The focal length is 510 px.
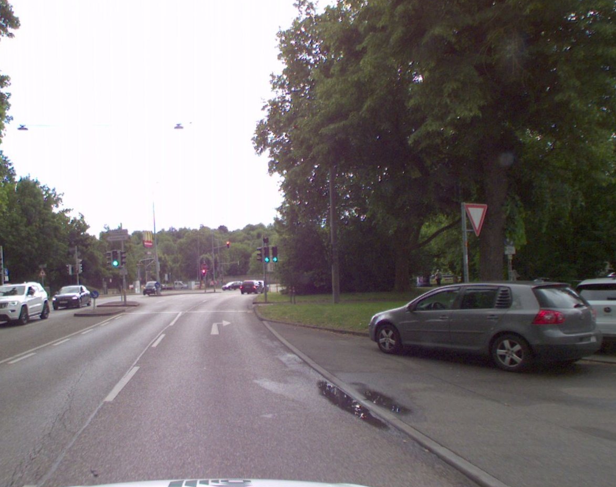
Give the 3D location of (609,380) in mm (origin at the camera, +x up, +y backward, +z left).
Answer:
(-1971, -8187, -4157)

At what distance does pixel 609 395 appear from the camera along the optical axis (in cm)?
728

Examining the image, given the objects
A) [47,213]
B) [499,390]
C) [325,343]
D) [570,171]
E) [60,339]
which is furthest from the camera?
[47,213]

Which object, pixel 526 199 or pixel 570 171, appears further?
pixel 570 171

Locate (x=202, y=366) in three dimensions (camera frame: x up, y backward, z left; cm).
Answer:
(-231, -934, 203)

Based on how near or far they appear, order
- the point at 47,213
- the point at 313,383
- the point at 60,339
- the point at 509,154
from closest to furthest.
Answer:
the point at 313,383, the point at 60,339, the point at 509,154, the point at 47,213

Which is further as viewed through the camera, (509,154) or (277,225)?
(277,225)

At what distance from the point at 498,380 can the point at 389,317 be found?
3.16 metres

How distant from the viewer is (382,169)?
21.0 metres

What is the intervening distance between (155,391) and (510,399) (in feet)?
15.6

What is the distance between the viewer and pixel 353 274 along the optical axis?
124ft

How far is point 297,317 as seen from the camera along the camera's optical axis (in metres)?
18.0

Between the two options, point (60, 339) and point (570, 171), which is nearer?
point (60, 339)

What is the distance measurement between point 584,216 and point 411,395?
26.5 m

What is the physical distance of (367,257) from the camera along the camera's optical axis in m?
39.6

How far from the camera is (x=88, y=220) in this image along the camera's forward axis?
6598 cm

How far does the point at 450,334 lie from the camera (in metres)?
9.90

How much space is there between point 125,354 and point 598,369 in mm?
8736

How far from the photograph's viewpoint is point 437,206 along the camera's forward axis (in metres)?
19.9

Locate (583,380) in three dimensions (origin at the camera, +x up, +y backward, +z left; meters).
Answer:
(-1.99, -8.19, -3.83)

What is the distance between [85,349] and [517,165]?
15.6m

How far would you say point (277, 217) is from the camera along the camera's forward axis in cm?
3966

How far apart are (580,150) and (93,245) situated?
60.8 meters
